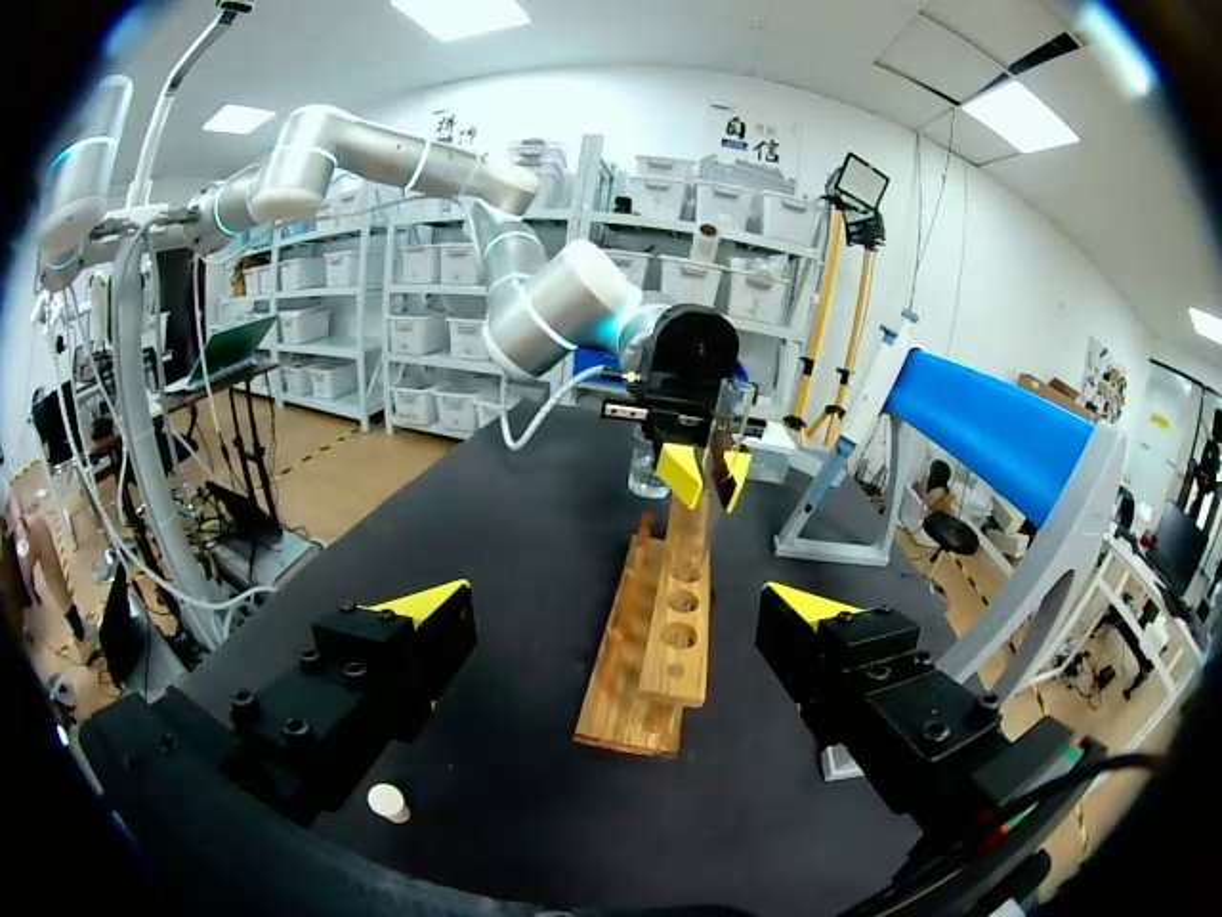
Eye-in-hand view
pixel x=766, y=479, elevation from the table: 0 cm
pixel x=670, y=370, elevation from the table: 20 cm
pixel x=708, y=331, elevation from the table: 24 cm
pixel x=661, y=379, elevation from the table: 19 cm
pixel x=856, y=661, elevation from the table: 21 cm
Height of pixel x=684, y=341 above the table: 23 cm
